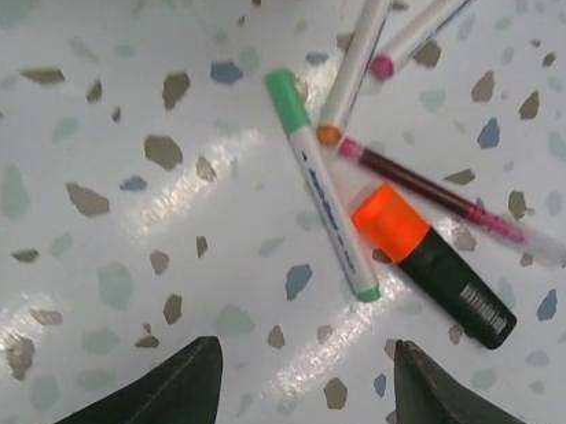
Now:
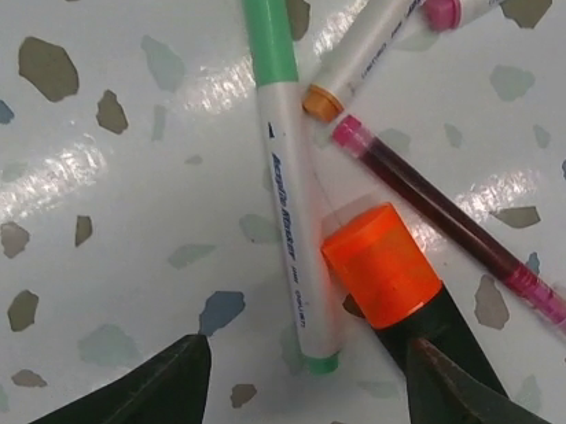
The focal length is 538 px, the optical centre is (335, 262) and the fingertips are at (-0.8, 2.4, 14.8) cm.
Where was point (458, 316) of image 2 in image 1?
[445, 245]
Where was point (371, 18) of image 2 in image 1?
[345, 79]
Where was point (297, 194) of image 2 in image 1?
[330, 189]
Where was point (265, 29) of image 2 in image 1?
[288, 98]
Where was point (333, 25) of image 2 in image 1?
[321, 90]
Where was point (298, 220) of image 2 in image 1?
[335, 205]
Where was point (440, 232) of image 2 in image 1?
[419, 195]
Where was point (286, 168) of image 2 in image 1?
[320, 175]
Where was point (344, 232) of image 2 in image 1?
[362, 207]
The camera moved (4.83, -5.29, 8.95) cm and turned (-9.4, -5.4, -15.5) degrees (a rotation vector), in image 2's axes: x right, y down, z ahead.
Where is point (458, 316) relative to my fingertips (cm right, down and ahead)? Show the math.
In image 1: (445, 245)
Lens distortion: small
Without the rotation = (445, 245) rotated by (9.4, 5.4, 15.5) degrees = (513, 193)
Shift in y = 193 - 316 = -123 px
Pixels from centre = 193 - 262 = -69 px
Depth = (focal length × move down - pixels from centre × move ahead) / shift = (538 × (-5.29) - (-69) × 8.95) / (-123) = (-2846.02 - (-617.55)) / (-123) = -2228.47 / (-123) = 18.1 cm
Right of the camera = (x - centre x) × depth / focal length = (458 - 335) × 18.1 / 538 = 4.1 cm
Down from the camera = (y - centre y) × depth / focal length = (316 - 262) × 18.1 / 538 = 1.8 cm
From the fingertips = (right, down, depth) - fingertips = (4.1, 1.8, 18.1) - (-0.8, 2.4, 14.8) = (4.9, -0.6, 3.3) cm
Between the fingers? no
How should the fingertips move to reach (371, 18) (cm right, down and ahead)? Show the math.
In image 1: (345, 79)
Lens distortion: small
Without the rotation = (345, 79) rotated by (9.4, 5.4, 15.5) degrees = (463, -10)
Shift in x = 463 - 371 = 92 px
Pixels from centre = 463 - 335 = 128 px
Depth = (focal length × move right - pixels from centre × move ahead) / shift = (538 × 4.83 - 128 × 8.95) / 92 = (2598.54 - 1145.6) / 92 = 1452.94 / 92 = 15.8 cm
Right of the camera = (x - centre x) × depth / focal length = (371 - 335) × 15.8 / 538 = 1.1 cm
Down from the camera = (y - centre y) × depth / focal length = (18 - 262) × 15.8 / 538 = -7.2 cm
From the fingertips = (right, down, depth) - fingertips = (1.1, -7.2, 15.8) - (-0.8, 2.4, 14.8) = (1.9, -9.6, 1.0) cm
Between the fingers? no
